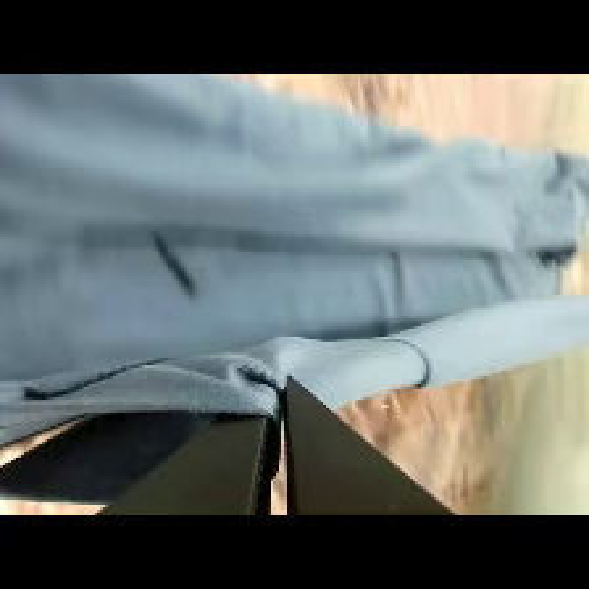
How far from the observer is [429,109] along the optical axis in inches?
19.36

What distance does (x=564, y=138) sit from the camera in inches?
25.82

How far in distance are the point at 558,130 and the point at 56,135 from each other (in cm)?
54.1

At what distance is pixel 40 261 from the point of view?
11.51 inches

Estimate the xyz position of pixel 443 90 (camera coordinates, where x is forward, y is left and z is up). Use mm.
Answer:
(504, -135, 171)

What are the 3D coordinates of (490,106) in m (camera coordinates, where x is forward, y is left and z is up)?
(0.555, -0.190, 0.175)

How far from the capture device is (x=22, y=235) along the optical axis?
0.289 meters

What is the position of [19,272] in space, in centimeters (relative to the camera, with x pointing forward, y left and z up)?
(28.6, 11.5, 1.5)

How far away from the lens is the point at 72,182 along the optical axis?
11.65 inches

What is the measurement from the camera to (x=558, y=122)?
0.648 metres

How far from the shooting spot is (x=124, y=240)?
32.1cm

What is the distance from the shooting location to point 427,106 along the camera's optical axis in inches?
19.28

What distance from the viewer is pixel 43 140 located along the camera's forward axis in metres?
0.286
